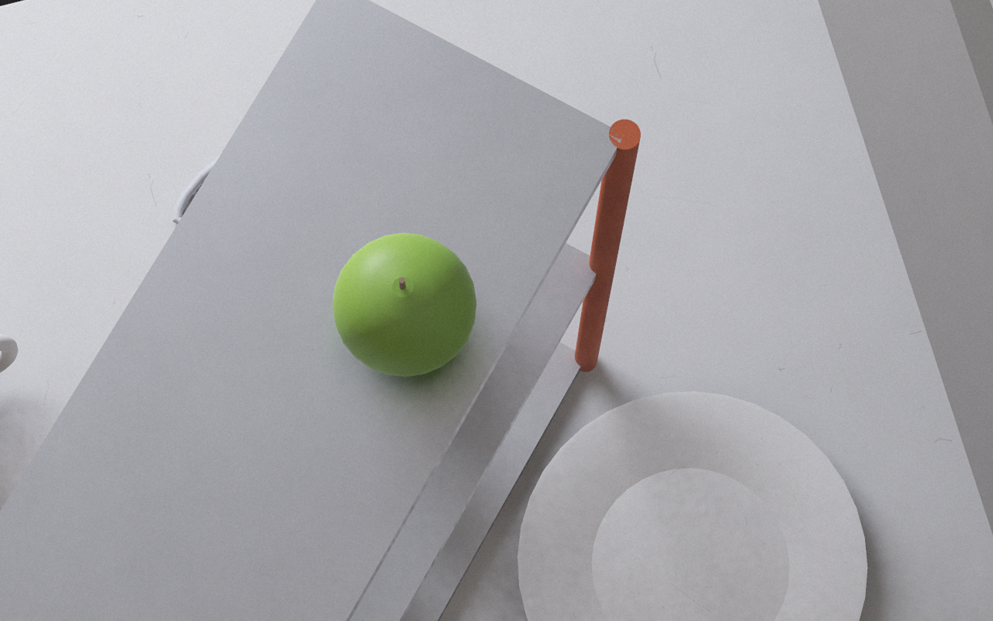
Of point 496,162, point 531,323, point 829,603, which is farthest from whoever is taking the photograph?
point 829,603

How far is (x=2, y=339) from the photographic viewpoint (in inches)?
55.40

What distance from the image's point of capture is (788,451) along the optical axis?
1449mm

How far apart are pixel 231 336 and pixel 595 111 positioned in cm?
52.0

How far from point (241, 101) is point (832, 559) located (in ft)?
1.51

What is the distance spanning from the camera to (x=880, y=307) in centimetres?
148.7

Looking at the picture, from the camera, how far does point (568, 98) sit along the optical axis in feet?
4.99

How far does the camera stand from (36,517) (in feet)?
3.37

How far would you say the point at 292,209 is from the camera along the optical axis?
3.493 feet

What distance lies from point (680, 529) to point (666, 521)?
10 millimetres

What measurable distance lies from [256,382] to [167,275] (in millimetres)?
62

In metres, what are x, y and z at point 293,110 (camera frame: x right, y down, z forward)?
(-0.090, -0.089, 1.077)

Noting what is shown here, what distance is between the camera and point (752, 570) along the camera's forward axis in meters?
1.44

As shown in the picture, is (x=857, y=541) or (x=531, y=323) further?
(x=857, y=541)

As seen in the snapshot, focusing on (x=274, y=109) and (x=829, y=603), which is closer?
(x=274, y=109)

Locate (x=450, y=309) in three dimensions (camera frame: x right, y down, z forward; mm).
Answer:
(-19, 0, 1002)

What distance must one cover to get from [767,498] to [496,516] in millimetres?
162

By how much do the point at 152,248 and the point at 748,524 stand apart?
0.40 m

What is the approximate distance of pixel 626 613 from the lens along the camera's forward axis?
143.3 cm

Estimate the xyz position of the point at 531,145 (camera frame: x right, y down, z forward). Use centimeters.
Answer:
(1.5, -7.3, 107.3)

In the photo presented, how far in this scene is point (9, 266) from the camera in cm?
149.1

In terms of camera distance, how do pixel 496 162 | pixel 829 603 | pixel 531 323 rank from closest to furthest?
1. pixel 496 162
2. pixel 531 323
3. pixel 829 603

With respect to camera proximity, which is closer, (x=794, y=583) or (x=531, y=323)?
(x=531, y=323)
